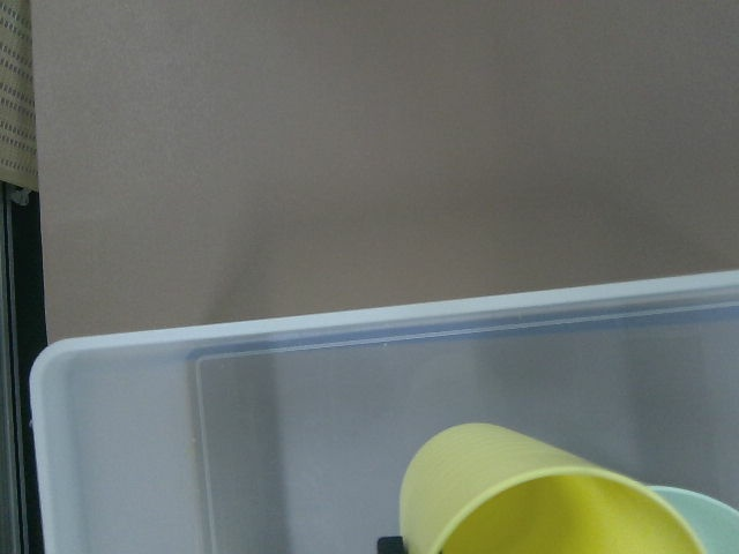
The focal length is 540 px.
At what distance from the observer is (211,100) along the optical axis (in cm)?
26.3

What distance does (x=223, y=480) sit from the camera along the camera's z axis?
0.854 ft

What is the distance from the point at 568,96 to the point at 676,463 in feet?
0.581

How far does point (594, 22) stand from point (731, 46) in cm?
6.4

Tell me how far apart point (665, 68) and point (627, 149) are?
0.138 feet

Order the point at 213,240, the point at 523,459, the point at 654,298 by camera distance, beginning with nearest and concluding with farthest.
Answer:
1. the point at 523,459
2. the point at 654,298
3. the point at 213,240

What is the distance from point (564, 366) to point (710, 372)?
0.066m

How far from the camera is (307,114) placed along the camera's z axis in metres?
0.259

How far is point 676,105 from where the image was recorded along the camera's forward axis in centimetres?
25.0

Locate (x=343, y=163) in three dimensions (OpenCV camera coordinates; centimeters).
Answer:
(-1.3, -5.6, 25.8)

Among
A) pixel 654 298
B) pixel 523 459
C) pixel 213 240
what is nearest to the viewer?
pixel 523 459

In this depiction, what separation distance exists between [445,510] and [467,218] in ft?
0.433

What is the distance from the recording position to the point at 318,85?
26.0 centimetres

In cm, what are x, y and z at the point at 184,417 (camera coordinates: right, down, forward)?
(-9.0, 6.7, 26.1)

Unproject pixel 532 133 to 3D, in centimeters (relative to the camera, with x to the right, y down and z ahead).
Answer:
(7.7, -6.9, 25.3)

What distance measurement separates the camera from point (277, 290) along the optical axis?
0.850 ft

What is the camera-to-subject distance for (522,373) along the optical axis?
0.819 ft

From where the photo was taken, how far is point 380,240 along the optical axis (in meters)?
0.256

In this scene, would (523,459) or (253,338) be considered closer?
(523,459)

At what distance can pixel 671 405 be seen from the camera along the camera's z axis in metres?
0.246

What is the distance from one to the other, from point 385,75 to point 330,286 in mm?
105

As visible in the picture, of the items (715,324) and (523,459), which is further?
(715,324)

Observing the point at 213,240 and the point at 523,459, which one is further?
the point at 213,240
